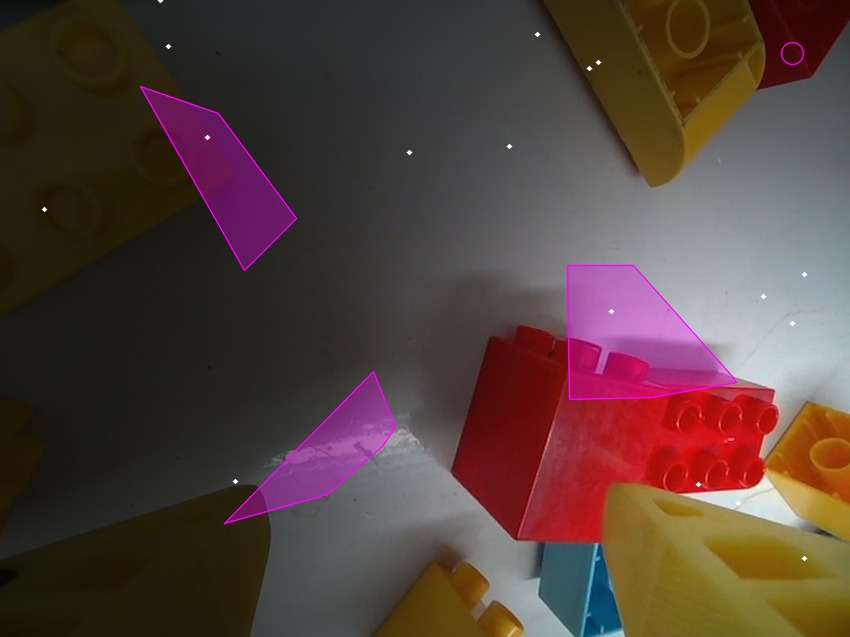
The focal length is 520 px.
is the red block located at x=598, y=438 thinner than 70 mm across Yes.
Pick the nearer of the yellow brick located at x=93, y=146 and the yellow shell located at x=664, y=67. yellow brick
